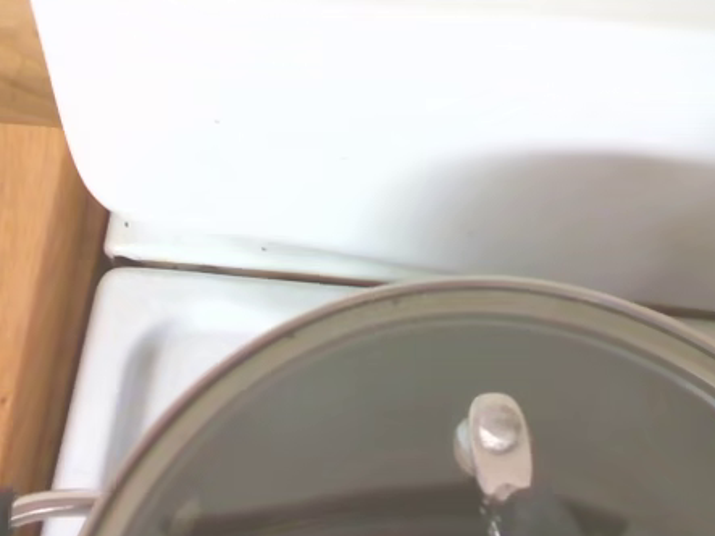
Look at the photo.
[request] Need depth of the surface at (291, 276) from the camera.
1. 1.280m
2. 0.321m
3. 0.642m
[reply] 2. 0.321m
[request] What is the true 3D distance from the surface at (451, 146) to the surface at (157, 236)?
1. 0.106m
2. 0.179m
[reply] 1. 0.106m
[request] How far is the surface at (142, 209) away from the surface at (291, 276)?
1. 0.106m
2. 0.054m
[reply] 2. 0.054m
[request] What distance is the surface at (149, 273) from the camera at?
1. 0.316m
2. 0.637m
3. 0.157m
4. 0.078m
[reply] 1. 0.316m
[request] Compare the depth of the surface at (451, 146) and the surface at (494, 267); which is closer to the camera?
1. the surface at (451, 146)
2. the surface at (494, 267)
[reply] 1. the surface at (451, 146)
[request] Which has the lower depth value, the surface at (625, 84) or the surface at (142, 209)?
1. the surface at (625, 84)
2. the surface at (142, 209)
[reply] 1. the surface at (625, 84)
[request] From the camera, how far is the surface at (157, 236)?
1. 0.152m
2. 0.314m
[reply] 2. 0.314m
